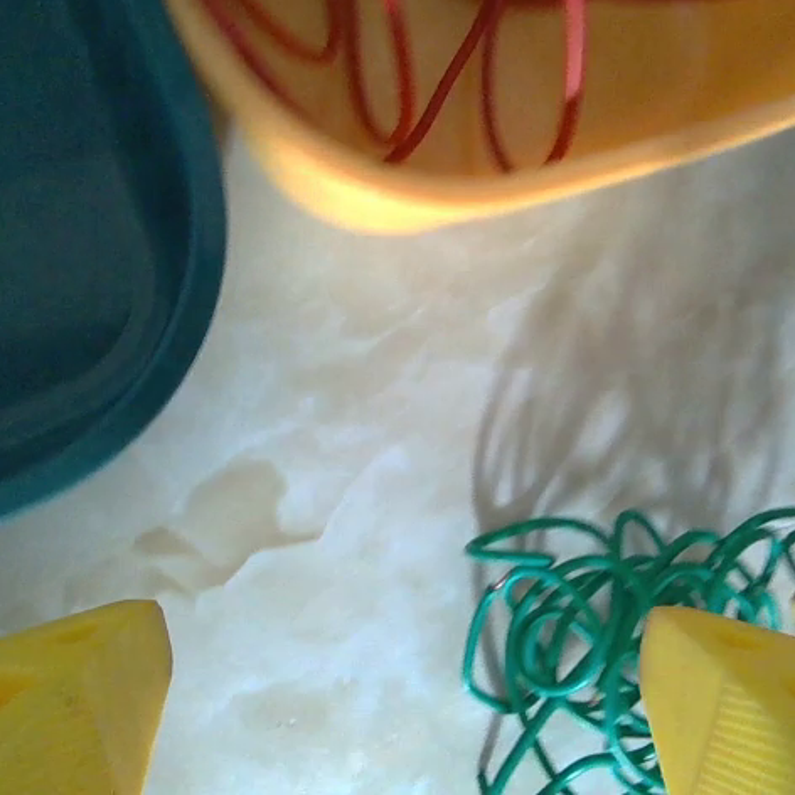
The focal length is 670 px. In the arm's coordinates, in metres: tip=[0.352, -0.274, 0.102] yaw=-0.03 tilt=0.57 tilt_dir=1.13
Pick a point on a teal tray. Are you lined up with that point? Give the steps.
Teal tray: at (49, 197)
Spot straight below the gripper: (325, 546)
Gap right in the image ≈ -0.069 m
Gap up in the image ≈ 0.086 m
Image right, in the arm's axes = (cos(yaw), sin(yaw)) = (cos(-0.03), sin(-0.03)) = (1.000, -0.030)
Image up, in the arm's axes = (-sin(yaw), cos(yaw)) = (0.030, 1.000)
Move = gap right × image right + gap up × image up = -0.069 × (1.000, -0.030) + 0.086 × (0.030, 1.000) = (-0.066, 0.088) m
New position = tip + move = (0.352, -0.274) + (-0.066, 0.088) = (0.286, -0.186) m
Length of the move = √((-0.066)² + 0.088²) = 0.110 m
Lined up (within 0.02 m)? 0.110 ≥ 0.02, so no
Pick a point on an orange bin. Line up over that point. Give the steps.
Orange bin: at (689, 80)
Spot straight below the gripper: (325, 546)
Gap right in the image ≈ 0.104 m
Gap up in the image ≈ 0.134 m
Image right, in the arm's axes = (cos(yaw), sin(yaw)) = (cos(-0.03), sin(-0.03)) = (1.000, -0.030)
Image up, in the arm's axes = (-sin(yaw), cos(yaw)) = (0.030, 1.000)
Move = gap right × image right + gap up × image up = 0.104 × (1.000, -0.030) + 0.134 × (0.030, 1.000) = (0.108, 0.131) m
New position = tip + move = (0.352, -0.274) + (0.108, 0.131) = (0.460, -0.143) m
Length of the move = √(0.108² + 0.131²) = 0.170 m
Lined up before the move (within 0.02 m)? 0.170 ≥ 0.02, so no
